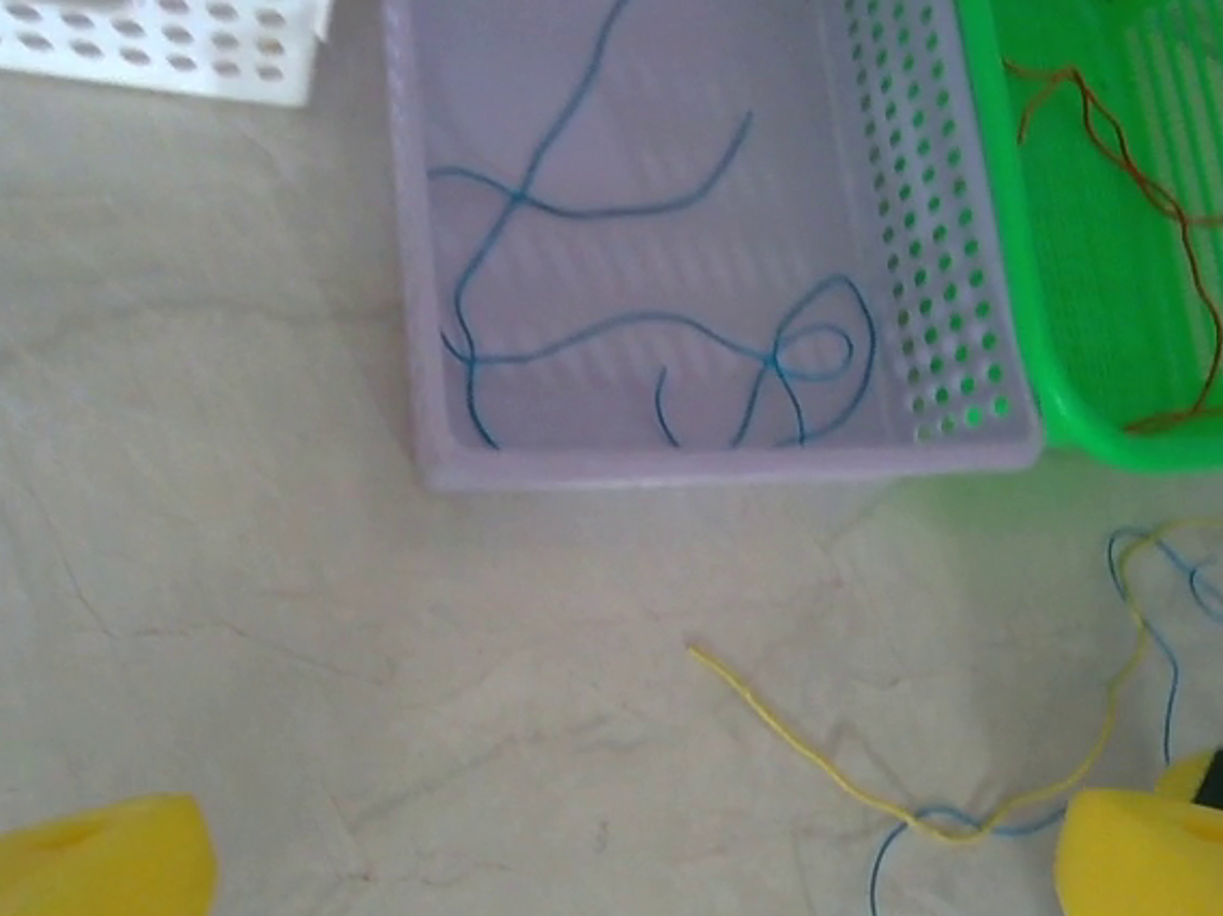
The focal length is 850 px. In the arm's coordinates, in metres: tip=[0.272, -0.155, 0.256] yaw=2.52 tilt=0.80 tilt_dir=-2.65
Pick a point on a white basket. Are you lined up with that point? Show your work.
White basket: pixel (200, 48)
Where the gripper would land, going straight down: (357, 763)
Error right in the picture: about -0.074 m
Error up in the picture: about 0.243 m
Picture right, in the arm's axes = (cos(yaw), sin(yaw)) = (cos(2.52), sin(2.52)) = (-0.813, 0.582)
Picture up, in the arm's axes = (-sin(yaw), cos(yaw)) = (-0.582, -0.813)
Move = error right * picture right + error up * picture up = -0.074 * (-0.813, 0.582) + 0.243 * (-0.582, -0.813) = (-0.081, -0.241) m
Goal = tip + move = (0.272, -0.155) + (-0.081, -0.241) = (0.191, -0.396) m
Distance to move = sqrt((-0.081)^2 + (-0.241)^2) = 0.254 m
Lined up (within 0.02 m)? 0.254 >= 0.02, so no
